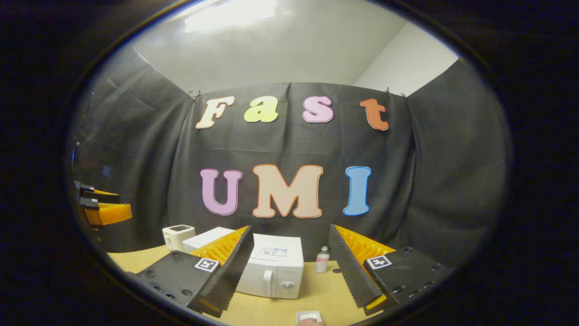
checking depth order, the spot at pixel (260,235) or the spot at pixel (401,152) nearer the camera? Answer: The nearer one is the spot at pixel (260,235).
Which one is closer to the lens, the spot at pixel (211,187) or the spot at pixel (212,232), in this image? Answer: The spot at pixel (212,232) is closest.
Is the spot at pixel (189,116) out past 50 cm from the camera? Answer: Yes.
